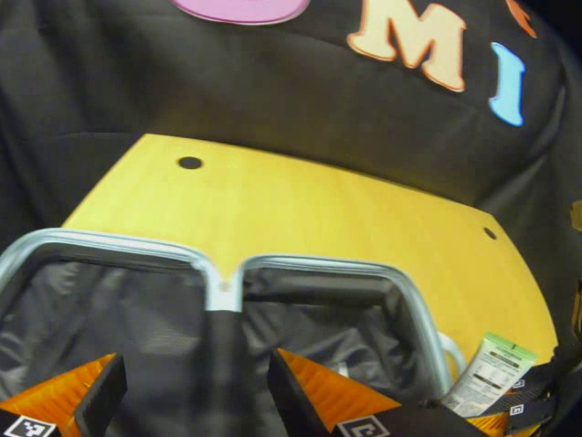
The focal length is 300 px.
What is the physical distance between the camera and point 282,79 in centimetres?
54.9

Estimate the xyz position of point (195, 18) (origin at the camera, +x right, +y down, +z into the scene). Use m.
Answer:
(-0.139, -0.450, 0.426)

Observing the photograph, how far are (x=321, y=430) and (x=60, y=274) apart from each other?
29.6cm

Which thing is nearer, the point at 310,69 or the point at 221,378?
the point at 221,378

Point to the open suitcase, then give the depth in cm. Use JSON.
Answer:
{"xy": [215, 293], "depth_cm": 24.1}

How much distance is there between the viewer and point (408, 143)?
68.6 centimetres

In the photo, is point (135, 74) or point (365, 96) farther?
point (365, 96)

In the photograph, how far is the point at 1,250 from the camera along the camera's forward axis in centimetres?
47.5

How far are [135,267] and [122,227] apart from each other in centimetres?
13.0

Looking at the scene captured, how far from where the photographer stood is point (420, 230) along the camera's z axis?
597 millimetres

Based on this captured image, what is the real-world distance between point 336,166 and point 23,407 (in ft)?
2.403

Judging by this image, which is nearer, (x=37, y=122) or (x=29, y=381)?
(x=29, y=381)

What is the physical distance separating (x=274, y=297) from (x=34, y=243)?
0.888 ft

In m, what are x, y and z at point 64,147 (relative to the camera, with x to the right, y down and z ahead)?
(-0.540, -0.220, 0.546)

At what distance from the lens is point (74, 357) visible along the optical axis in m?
0.171

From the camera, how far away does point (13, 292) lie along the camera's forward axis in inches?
6.87

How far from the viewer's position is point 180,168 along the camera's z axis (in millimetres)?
527

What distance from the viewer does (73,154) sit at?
1.877ft
